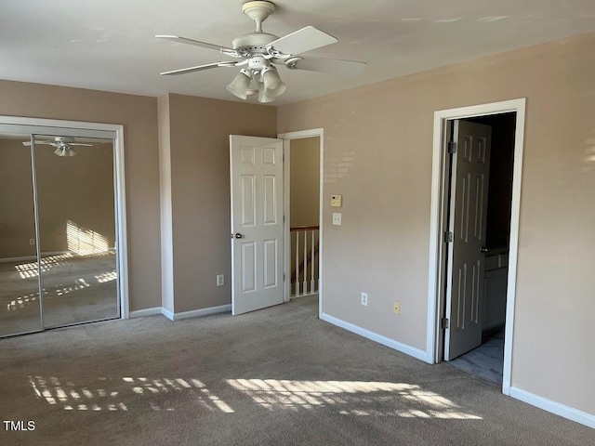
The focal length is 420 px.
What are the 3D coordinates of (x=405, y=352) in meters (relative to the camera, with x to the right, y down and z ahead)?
(0.96, 1.15, 3.77)

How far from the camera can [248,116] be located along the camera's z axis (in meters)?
4.96

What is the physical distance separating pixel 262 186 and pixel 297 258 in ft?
4.04

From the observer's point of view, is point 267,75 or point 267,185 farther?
point 267,185

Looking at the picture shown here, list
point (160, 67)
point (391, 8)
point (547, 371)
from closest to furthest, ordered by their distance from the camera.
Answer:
point (391, 8), point (547, 371), point (160, 67)

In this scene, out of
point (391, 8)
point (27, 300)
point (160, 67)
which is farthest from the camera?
point (27, 300)

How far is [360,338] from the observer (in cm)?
411

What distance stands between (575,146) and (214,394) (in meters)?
2.89

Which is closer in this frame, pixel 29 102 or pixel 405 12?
pixel 405 12

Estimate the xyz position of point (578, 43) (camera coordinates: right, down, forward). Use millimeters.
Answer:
(1716, -1098, 2584)

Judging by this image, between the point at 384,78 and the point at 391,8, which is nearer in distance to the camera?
the point at 391,8

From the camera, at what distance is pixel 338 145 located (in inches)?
170

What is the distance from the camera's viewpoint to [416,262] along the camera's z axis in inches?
143

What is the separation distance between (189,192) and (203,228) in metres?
0.43

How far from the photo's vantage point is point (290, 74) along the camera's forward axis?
3.58m

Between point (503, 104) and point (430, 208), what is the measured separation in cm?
95

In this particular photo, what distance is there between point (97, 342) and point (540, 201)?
3.87m

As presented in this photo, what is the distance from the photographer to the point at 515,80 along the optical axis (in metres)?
2.90

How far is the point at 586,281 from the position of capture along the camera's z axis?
103 inches

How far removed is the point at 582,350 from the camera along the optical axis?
2.66m

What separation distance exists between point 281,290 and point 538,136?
3.36 meters

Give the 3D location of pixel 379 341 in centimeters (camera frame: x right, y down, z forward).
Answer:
(78, 112, 400)

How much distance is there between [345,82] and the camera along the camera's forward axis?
387 cm
